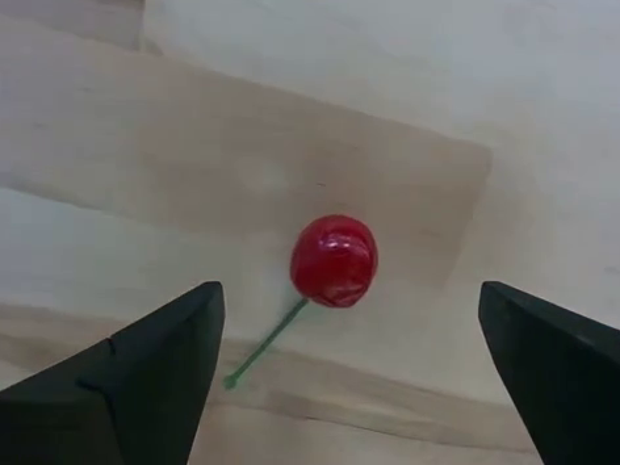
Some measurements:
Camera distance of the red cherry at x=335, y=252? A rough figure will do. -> 10 centimetres
